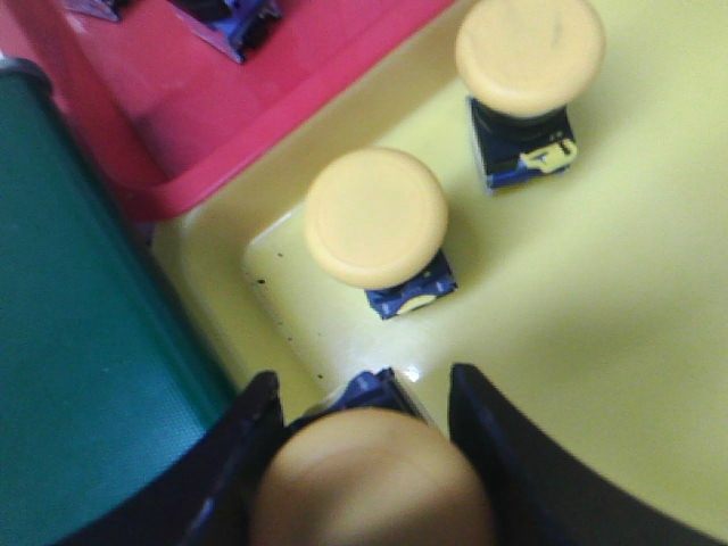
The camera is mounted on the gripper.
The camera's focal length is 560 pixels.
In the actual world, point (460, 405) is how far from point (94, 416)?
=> Approximately 108mm.
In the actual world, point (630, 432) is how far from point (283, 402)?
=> Approximately 119mm.
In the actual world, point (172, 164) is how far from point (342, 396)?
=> Approximately 175mm.
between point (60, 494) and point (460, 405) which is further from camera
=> Point (60, 494) sits farther back.
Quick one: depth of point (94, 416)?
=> Looks like 158mm.
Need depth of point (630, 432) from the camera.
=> That's 192mm.
